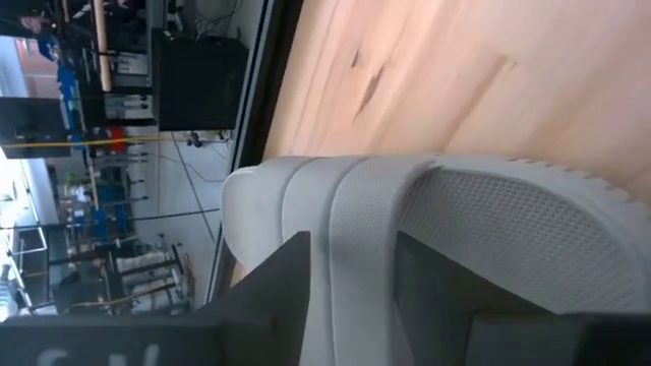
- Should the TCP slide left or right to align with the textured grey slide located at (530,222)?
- Right.
